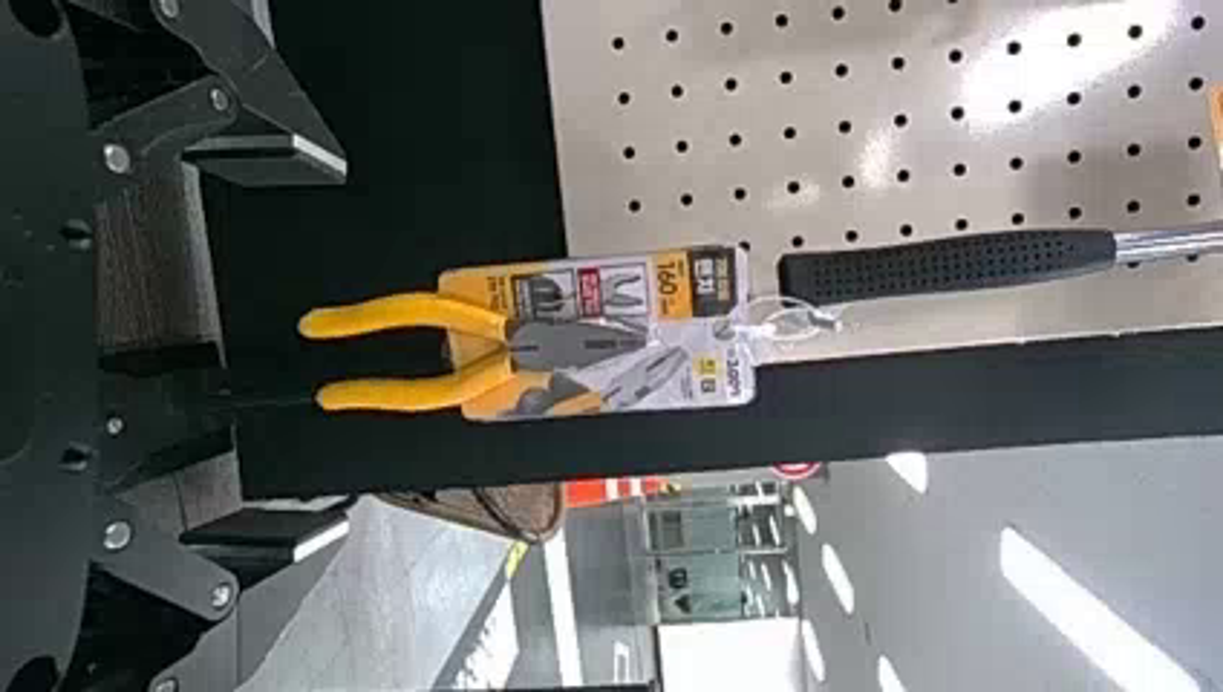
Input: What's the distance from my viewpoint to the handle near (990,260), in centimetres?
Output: The camera is 26.3 centimetres from the handle near (990,260).
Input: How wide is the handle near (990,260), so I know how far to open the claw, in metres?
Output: I'd estimate 0.021 metres.
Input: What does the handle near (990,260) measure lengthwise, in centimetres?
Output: I make the handle near (990,260) about 13.6 centimetres.
